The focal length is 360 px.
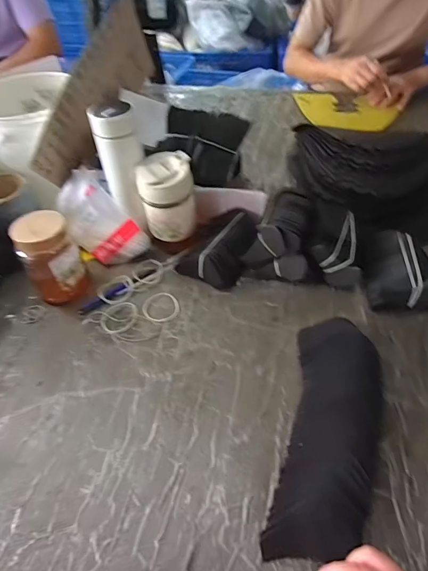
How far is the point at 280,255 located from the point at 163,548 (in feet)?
1.278

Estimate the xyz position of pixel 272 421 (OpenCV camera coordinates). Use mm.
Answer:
(69, 162, 433)

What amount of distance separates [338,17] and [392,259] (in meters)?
0.905

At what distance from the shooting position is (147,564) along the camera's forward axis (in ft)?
1.129

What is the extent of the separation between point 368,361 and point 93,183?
0.499 meters

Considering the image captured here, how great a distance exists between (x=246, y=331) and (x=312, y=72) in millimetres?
925

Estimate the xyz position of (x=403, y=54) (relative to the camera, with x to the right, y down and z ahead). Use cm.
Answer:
(59.4, -72.2, 114.1)

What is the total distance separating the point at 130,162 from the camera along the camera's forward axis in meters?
0.555

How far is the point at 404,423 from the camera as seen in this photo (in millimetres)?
424

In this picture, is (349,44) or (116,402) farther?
(349,44)

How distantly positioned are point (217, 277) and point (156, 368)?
0.547 ft

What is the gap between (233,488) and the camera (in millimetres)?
387

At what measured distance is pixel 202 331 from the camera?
0.530 metres

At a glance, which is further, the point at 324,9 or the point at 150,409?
the point at 324,9

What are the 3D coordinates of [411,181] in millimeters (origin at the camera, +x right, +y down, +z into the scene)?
(348, -182, 642)

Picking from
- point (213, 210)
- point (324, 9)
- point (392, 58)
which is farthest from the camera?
point (392, 58)

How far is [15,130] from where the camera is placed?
0.590 m

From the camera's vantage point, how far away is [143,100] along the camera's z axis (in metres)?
0.696

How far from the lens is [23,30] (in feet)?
4.213

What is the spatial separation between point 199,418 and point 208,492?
81 mm

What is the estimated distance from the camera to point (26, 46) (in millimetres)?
1314

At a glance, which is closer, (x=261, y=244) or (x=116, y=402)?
(x=116, y=402)

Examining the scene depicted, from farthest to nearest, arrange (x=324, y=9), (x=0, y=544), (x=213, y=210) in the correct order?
(x=324, y=9) → (x=213, y=210) → (x=0, y=544)
